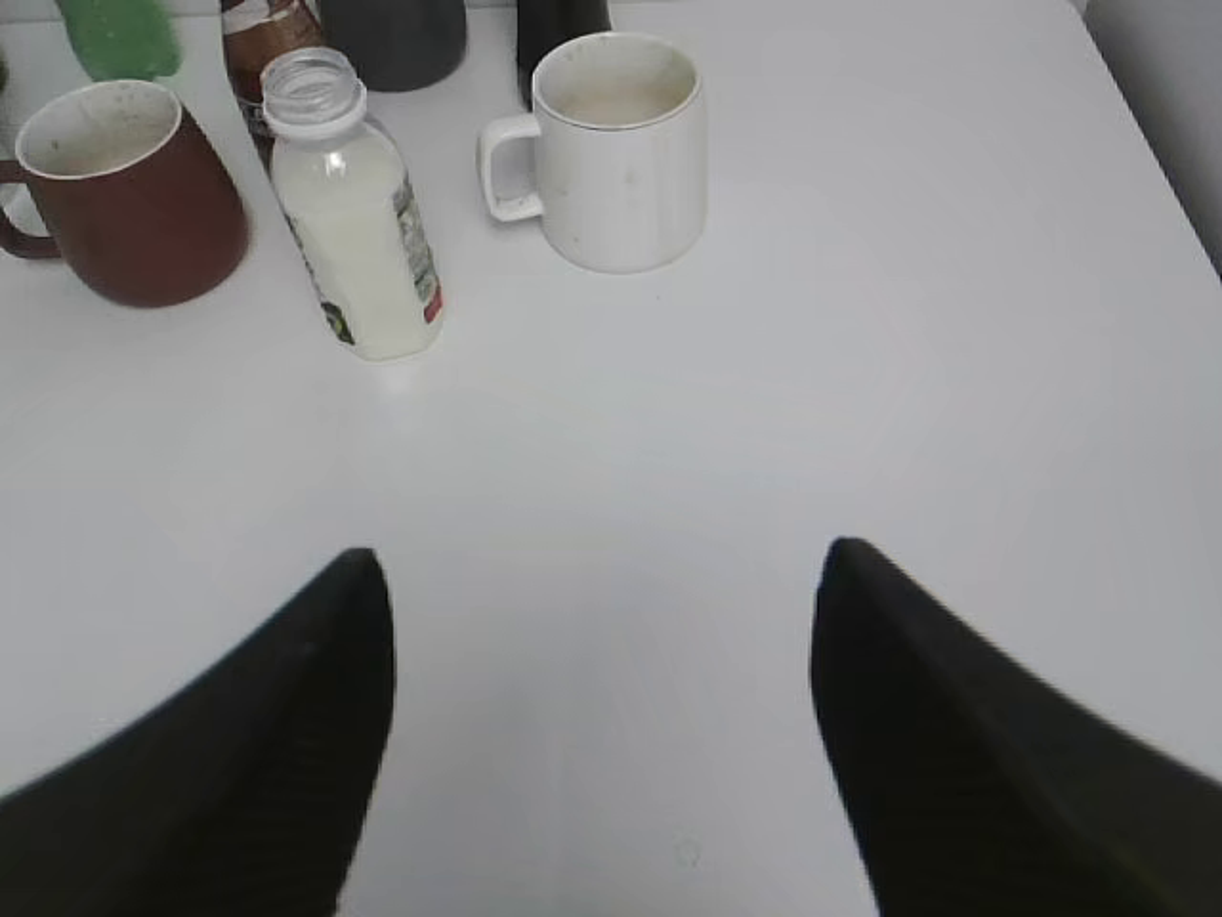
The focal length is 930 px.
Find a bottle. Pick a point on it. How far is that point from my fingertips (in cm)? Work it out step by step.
Where the fingertips would meet: pixel (606, 620), depth ≈ 12.1 cm
Bottle: pixel (340, 182), depth ≈ 37.2 cm
Forward = object depth - fingertip depth = 37.2 - 12.1 = 25.1 cm
Right of the fingertips ≈ -10.7 cm
Down from the fingertips ≈ -12.1 cm
Distance = sqrt(forward^2 + right^2 + down^2) = sqrt(25.1^2 + (-10.7)^2 + (-12.1)^2) = 29.8 cm
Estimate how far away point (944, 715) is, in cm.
8.3
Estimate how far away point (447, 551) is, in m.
0.387
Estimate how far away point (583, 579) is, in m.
0.376
